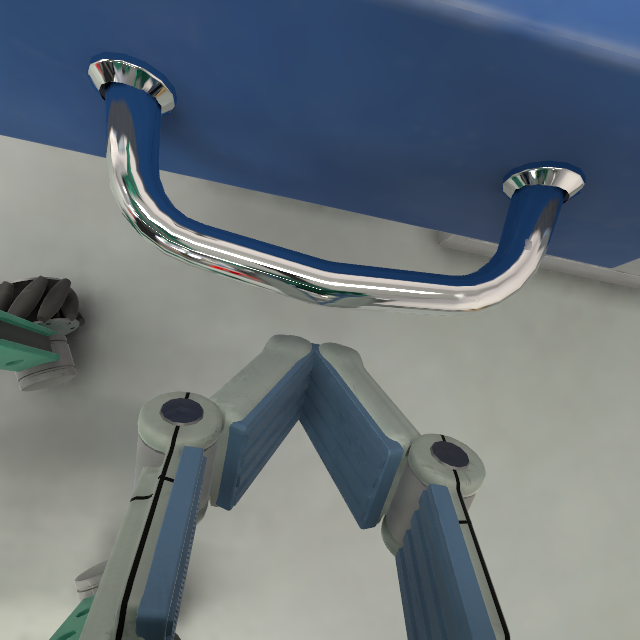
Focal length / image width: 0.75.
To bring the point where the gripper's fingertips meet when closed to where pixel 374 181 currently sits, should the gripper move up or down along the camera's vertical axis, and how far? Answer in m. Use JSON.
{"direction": "up", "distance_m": 0.061}

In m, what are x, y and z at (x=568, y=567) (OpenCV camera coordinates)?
(0.348, 0.347, 0.679)

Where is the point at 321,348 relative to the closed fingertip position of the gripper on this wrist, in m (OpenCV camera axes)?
(0.004, -0.012, -0.001)

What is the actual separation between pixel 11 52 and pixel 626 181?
15.7 centimetres

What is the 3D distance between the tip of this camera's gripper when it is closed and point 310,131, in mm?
69

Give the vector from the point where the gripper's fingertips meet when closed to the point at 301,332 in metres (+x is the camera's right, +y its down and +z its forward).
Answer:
(-0.022, -0.001, 0.552)

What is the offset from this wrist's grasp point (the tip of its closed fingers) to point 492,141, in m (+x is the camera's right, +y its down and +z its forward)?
(0.046, -0.063, -0.006)

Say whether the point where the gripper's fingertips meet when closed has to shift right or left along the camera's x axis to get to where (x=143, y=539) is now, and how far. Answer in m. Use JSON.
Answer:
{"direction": "left", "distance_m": 0.020}

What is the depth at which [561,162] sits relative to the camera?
123 millimetres

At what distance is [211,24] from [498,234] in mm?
116

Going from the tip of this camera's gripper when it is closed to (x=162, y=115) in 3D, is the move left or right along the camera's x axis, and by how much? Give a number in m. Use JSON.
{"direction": "left", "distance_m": 0.037}

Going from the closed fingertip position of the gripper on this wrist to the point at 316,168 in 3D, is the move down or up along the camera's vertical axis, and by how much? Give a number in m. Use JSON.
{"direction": "up", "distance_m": 0.065}

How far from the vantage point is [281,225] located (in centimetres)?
70.0

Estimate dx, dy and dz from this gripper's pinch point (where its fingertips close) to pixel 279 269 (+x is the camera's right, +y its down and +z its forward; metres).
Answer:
(-0.006, -0.031, -0.014)

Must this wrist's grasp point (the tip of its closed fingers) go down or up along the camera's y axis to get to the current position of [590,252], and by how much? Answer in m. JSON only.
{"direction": "up", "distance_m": 0.043}

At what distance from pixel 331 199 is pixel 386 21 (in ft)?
0.25

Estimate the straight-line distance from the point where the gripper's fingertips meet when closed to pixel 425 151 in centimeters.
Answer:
7.1

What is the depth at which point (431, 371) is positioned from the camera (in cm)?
69.7

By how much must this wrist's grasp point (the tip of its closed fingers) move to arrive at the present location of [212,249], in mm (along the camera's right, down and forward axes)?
(-21, -35, -15)

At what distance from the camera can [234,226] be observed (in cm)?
68.9
